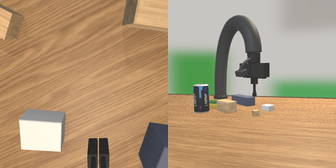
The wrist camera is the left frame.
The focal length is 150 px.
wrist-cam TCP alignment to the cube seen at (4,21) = Left: 8 cm; up: 10 cm
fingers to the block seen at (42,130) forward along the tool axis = 4 cm
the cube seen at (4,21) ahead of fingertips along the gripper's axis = 3 cm
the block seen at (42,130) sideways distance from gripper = Left: 6 cm
